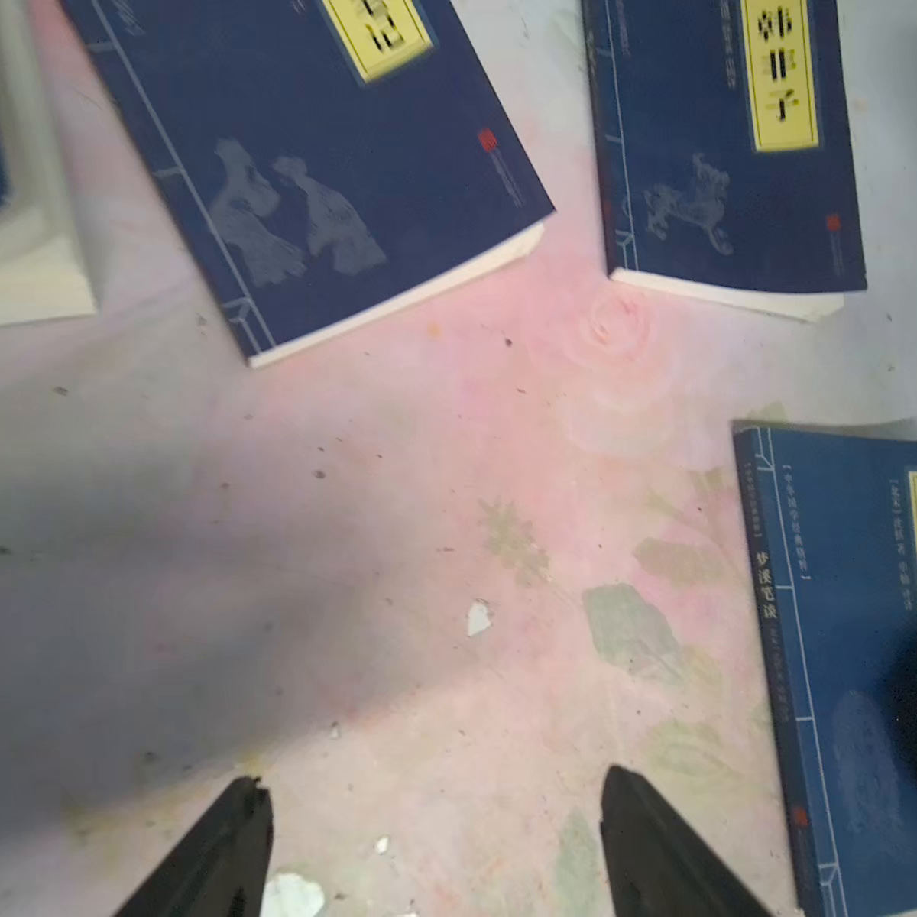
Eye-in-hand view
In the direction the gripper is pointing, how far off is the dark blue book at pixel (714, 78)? about 25.8 cm
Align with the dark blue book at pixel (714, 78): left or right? right
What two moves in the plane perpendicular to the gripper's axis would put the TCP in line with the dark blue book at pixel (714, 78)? 14.2 cm right / 14.5 cm up
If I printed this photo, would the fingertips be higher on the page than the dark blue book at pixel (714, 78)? no
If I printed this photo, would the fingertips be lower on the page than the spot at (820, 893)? no
